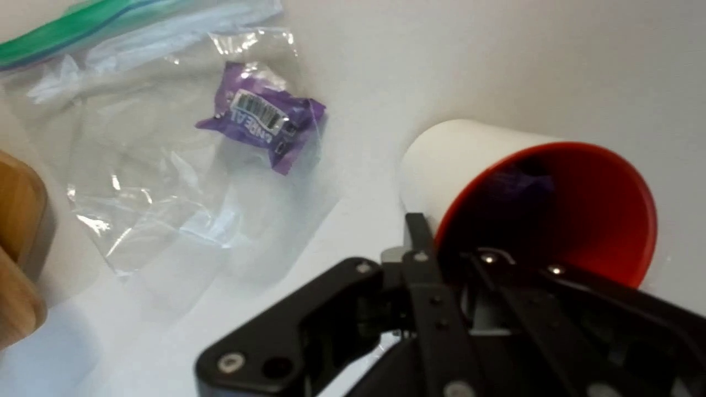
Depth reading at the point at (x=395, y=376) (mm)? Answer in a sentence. Its depth is about 83 millimetres.
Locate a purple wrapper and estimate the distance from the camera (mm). (x=259, y=116), 232 millimetres
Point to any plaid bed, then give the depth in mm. I can't spot any plaid bed.
